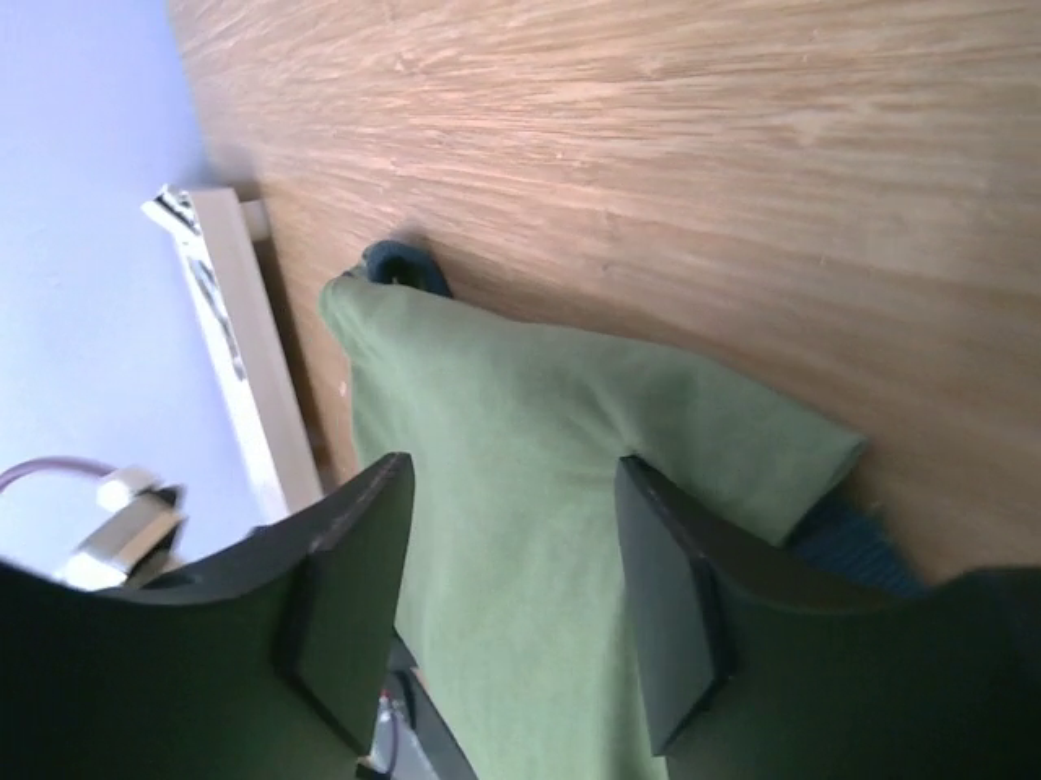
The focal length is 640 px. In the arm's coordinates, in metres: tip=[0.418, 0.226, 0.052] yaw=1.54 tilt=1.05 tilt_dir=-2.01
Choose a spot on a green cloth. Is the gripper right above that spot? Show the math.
Green cloth: pixel (514, 415)
Going straight down, the gripper lands at: (571, 444)
Gap right in the image: about -0.019 m
Gap up in the image: about 0.000 m
Image right, in the arm's axes = (cos(yaw), sin(yaw)) = (cos(1.54), sin(1.54)) = (0.031, 1.000)
Image up, in the arm's axes = (-sin(yaw), cos(yaw)) = (-1.000, 0.031)
Move = gap right * image right + gap up * image up = -0.019 * (0.031, 1.000) + 0.000 * (-1.000, 0.031) = (-0.001, -0.019) m
Goal = tip + move = (0.418, 0.226) + (-0.001, -0.019) = (0.417, 0.207) m
Length of the move = sqrt((-0.001)^2 + (-0.019)^2) = 0.019 m
Lined up (within 0.02 m)? 0.019 < 0.02, so yes
